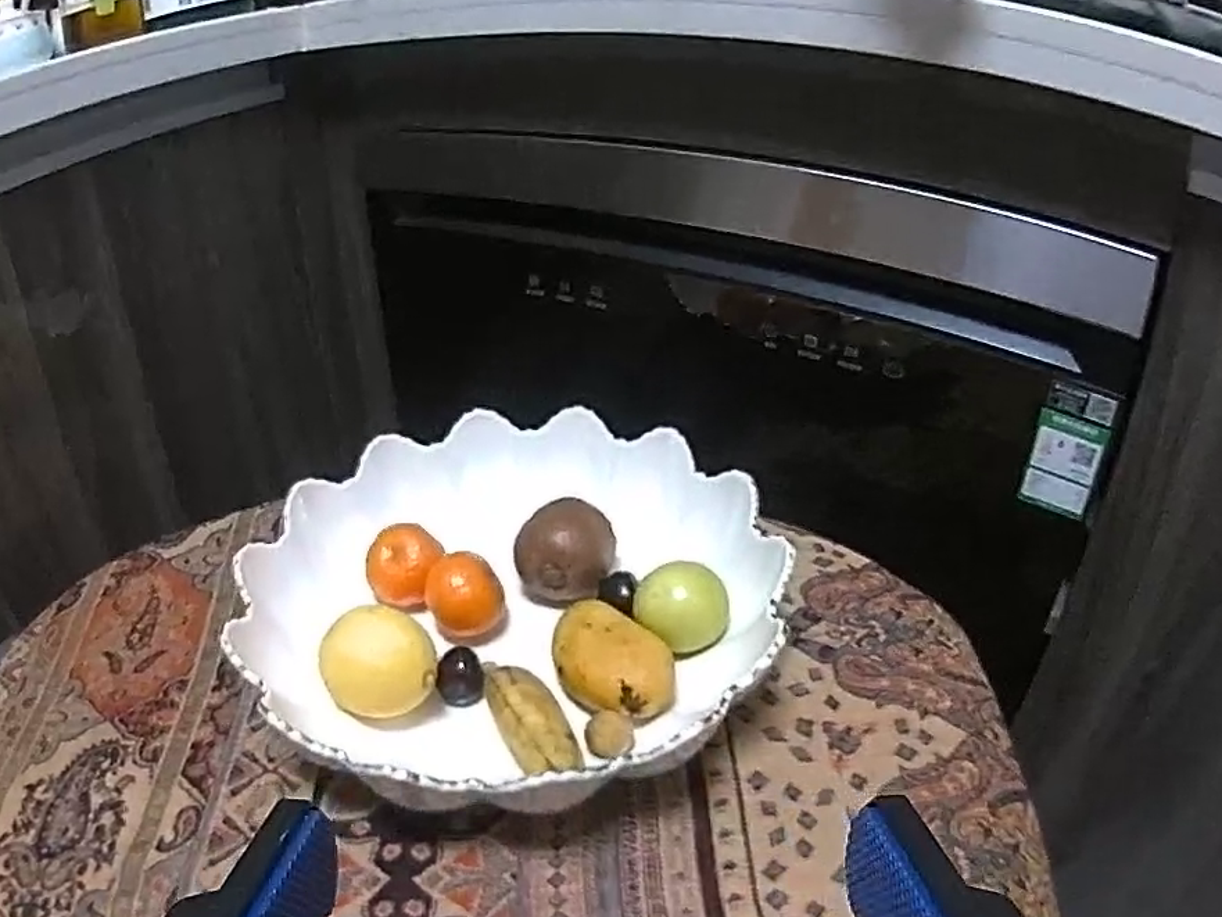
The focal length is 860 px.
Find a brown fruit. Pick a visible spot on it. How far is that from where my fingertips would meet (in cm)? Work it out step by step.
Where the fingertips would meet: at (594, 814), depth ~ 12.9 cm
Brown fruit: at (565, 545), depth ~ 45.8 cm
Forward = object depth - fingertip depth = 45.8 - 12.9 = 32.9 cm
Right of the fingertips ~ -1.3 cm
Down from the fingertips ~ -5.4 cm
Distance = sqrt(forward**2 + right**2 + down**2) = sqrt(32.9**2 + (-1.3)**2 + (-5.4)**2) = 33.4 cm
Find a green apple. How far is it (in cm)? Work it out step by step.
Position in the image: (680, 605)
Edges: (649, 573), (723, 638)
Apparent size = sqrt((723 - 649)**2 + (638 - 573)**2) = 98 px
Real size ~ 5.0 cm
Distance = focal length * real size / apparent size = 860 * 5.0 / 98 = 43.9 cm
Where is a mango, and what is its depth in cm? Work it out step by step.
Position in the image: (612, 656)
Edges: (555, 628), (672, 706)
Apparent size = sqrt((672 - 555)**2 + (706 - 628)**2) = 141 px
Real size ~ 7.0 cm
Distance = focal length * real size / apparent size = 860 * 7.0 / 141 = 42.7 cm
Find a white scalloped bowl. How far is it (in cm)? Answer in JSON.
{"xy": [716, 513], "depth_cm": 47.6}
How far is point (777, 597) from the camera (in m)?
0.407
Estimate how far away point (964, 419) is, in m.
0.485
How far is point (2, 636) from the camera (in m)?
0.546
